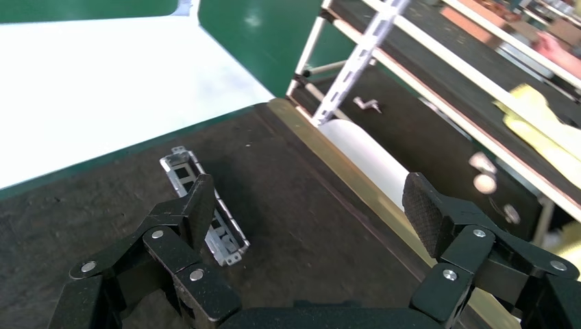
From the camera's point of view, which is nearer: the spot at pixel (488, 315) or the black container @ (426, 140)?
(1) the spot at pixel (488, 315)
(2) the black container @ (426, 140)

1

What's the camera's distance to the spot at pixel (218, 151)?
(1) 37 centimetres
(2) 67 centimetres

1

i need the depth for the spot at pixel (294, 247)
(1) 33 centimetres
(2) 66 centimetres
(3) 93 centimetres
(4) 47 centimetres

1

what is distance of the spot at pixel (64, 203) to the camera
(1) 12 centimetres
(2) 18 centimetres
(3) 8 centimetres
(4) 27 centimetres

4

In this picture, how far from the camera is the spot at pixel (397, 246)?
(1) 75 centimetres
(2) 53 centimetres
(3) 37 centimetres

3

